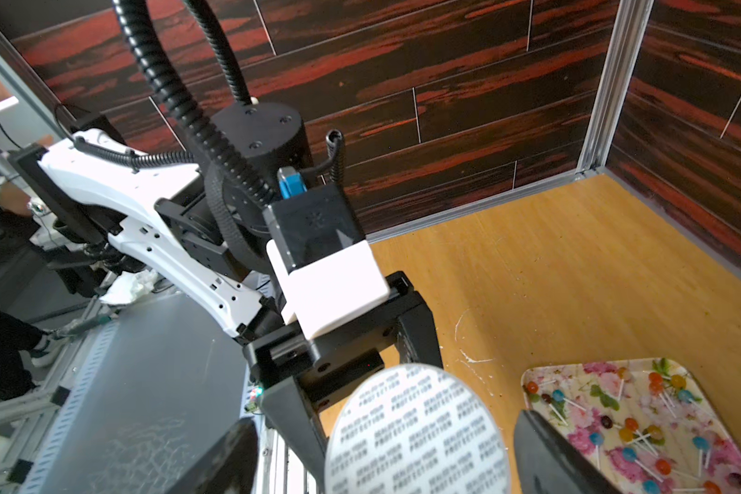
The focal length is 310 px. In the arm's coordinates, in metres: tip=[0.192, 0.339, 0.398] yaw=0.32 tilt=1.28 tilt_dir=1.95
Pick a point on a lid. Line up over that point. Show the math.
Lid: at (415, 450)
Where the gripper would land: (382, 431)
Offset right in the image: about 0.010 m
Offset up in the image: about -0.005 m
Image right, in the arm's axes = (cos(yaw), sin(yaw)) = (cos(0.32), sin(0.32)) = (0.949, 0.315)
Image up, in the arm's axes = (-sin(yaw), cos(yaw)) = (-0.315, 0.949)
Move = offset right * image right + offset up * image up = 0.010 * (0.949, 0.315) + (-0.005) * (-0.315, 0.949) = (0.011, -0.002) m
Target = tip + move = (0.192, 0.339) + (0.011, -0.002) = (0.203, 0.337) m
Length of the move = sqrt(0.011^2 + (-0.002)^2) = 0.011 m
Lined up before moving (within 0.02 m)? 0.011 < 0.02, so yes
